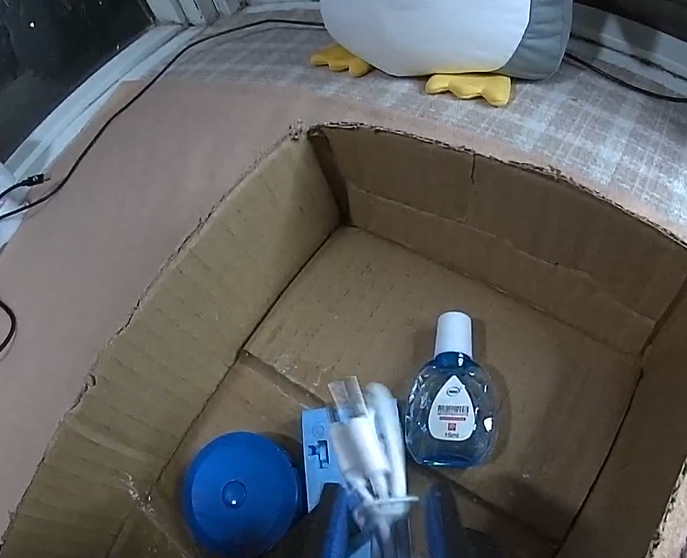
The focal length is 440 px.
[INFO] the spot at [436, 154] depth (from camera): 15 cm
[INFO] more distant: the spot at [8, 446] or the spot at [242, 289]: the spot at [8, 446]
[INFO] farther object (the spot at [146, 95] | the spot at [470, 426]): the spot at [146, 95]
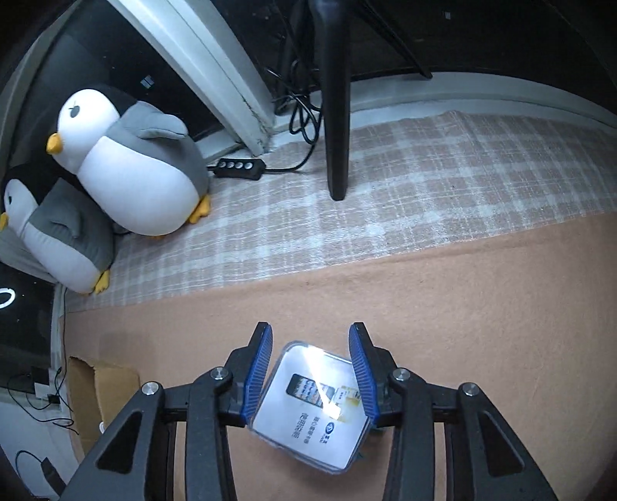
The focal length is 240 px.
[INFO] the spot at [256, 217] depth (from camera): 22 cm
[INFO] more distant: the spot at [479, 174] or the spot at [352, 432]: the spot at [479, 174]
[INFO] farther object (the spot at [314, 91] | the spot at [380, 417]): the spot at [314, 91]
